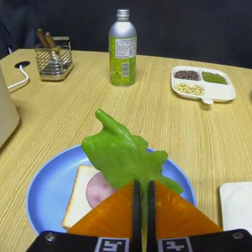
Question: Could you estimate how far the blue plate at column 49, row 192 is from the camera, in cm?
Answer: 24.3 cm

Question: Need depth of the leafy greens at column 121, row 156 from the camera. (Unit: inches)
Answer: 6.6 in

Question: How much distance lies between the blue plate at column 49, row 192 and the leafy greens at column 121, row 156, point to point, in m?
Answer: 0.143 m

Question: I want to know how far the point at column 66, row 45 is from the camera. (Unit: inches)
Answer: 20.7 in

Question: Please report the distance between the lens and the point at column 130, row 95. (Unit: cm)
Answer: 46.9 cm

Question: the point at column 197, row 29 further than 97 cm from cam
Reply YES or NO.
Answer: NO

